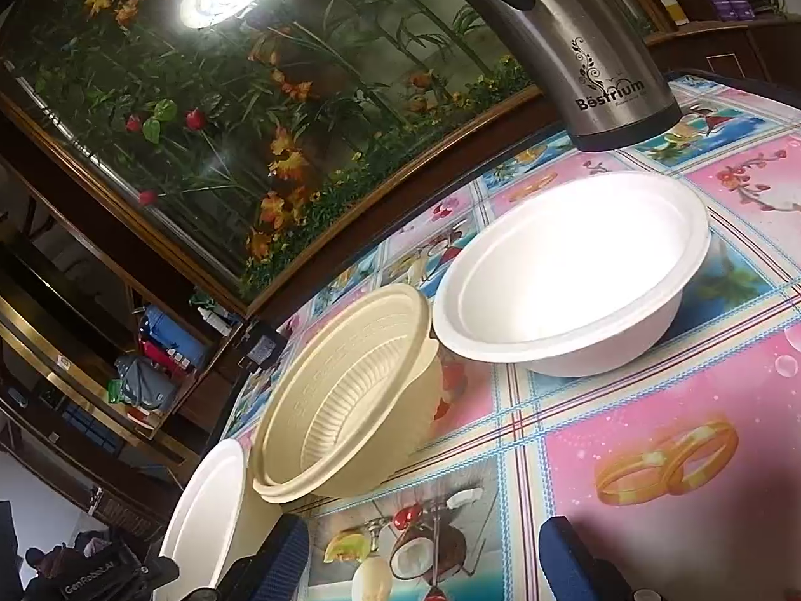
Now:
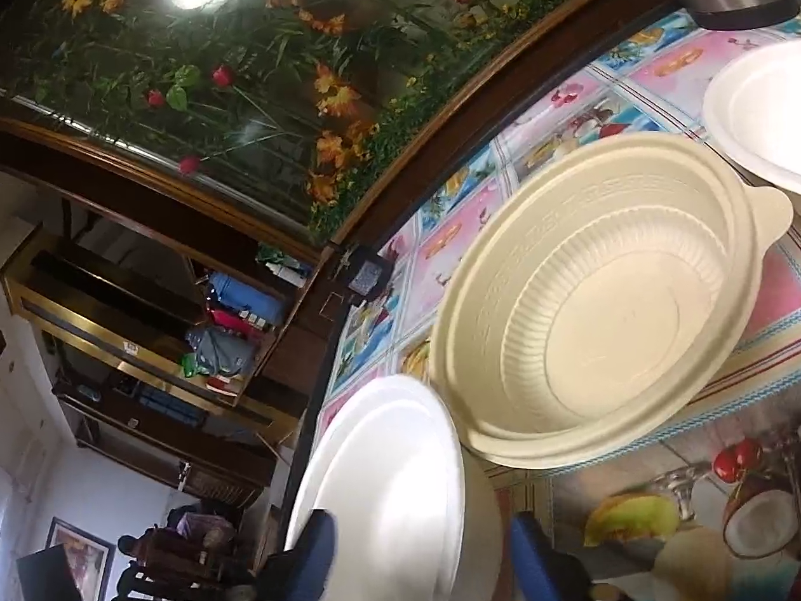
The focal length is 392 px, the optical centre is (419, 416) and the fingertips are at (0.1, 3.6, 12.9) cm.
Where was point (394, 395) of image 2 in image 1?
[231, 453]
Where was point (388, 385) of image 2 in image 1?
[230, 445]
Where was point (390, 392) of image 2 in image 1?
[231, 450]
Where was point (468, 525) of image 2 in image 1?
[236, 543]
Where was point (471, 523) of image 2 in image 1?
[240, 543]
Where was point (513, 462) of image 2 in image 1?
[269, 499]
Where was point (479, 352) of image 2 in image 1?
[289, 432]
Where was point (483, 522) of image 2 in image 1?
[251, 542]
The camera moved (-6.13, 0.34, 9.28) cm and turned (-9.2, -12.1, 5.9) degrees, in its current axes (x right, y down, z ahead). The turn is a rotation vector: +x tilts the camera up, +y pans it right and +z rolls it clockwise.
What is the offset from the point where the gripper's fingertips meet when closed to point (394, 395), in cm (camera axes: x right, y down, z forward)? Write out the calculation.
Match in image 1: (231, 453)
Lens distortion: too large to triangulate
Estimated depth: about 17.0 cm
Right of the camera = (x - centre x) * depth / focal length = (394 - 419) * 17.0 / 392 = -1.1 cm
Down from the camera = (y - centre y) * depth / focal length = (395 - 416) * 17.0 / 392 = -0.9 cm
From the fingertips = (right, down, depth) - fingertips = (-1.1, -0.9, 17.0) - (0.1, 3.6, 12.9) = (-1.2, -4.5, 4.1) cm
Between the fingers? no
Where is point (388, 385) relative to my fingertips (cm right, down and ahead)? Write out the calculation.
Match in image 1: (230, 445)
Lens distortion: too large to triangulate
Estimated depth: about 17.3 cm
Right of the camera = (x - centre x) * depth / focal length = (388 - 419) * 17.3 / 392 = -1.4 cm
Down from the camera = (y - centre y) * depth / focal length = (385 - 416) * 17.3 / 392 = -1.4 cm
From the fingertips = (right, down, depth) - fingertips = (-1.4, -1.4, 17.3) - (0.1, 3.6, 12.9) = (-1.5, -5.0, 4.4) cm
Between the fingers? no
